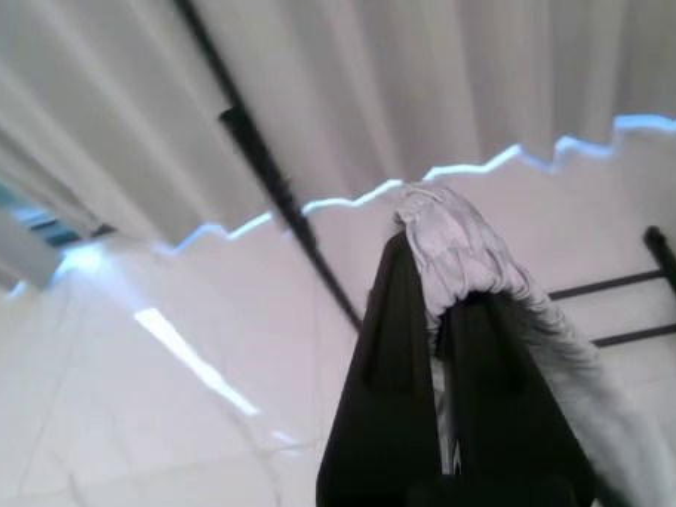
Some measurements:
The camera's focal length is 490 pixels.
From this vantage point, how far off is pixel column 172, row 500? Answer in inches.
44.6 in

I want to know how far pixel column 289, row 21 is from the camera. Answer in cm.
111.6 cm

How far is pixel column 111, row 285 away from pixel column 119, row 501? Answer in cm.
71.0 cm

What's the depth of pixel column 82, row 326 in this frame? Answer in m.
1.571 m

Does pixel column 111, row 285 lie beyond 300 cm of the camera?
nope

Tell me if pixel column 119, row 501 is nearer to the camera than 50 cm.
nope

